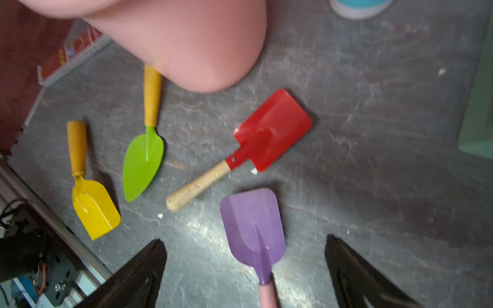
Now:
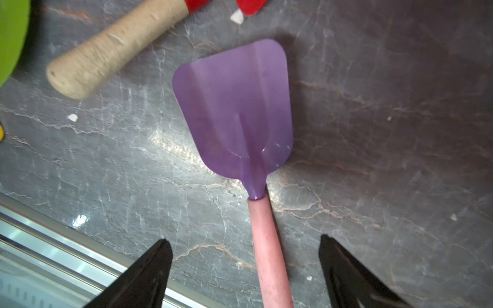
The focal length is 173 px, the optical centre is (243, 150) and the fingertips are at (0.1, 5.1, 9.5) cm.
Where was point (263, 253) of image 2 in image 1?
out of view
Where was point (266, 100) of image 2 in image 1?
[269, 217]
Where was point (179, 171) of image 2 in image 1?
[215, 257]
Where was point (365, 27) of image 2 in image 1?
[321, 179]
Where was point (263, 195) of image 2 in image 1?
[268, 281]
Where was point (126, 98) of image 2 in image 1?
[192, 207]
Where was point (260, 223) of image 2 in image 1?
[265, 305]
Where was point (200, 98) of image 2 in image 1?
[233, 213]
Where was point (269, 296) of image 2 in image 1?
out of view
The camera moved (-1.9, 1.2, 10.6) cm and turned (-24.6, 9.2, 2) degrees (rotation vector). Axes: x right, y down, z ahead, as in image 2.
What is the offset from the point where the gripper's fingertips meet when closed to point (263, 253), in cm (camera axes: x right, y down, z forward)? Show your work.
In image 1: out of view, so can't triangulate
Estimated depth ≈ 13.9 cm
Right of the camera ≈ 1.6 cm
Down from the camera ≈ 7.8 cm
Offset = (right, down, depth) - fingertips = (1.6, 7.8, 13.9) - (0.1, 5.1, 9.5) = (1.5, 2.7, 4.4) cm
Would the fingertips close on that exact spot? no
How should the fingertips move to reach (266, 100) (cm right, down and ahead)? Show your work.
In image 1: (269, 217)
Lens distortion: small, but non-square pixels can throw off triangulation
Estimated depth ≈ 11.7 cm
Right of the camera ≈ 1.6 cm
Down from the camera ≈ -3.1 cm
Offset = (right, down, depth) - fingertips = (1.6, -3.1, 11.7) - (0.1, 5.1, 9.5) = (1.5, -8.2, 2.2) cm
Would the fingertips close on that exact spot? no
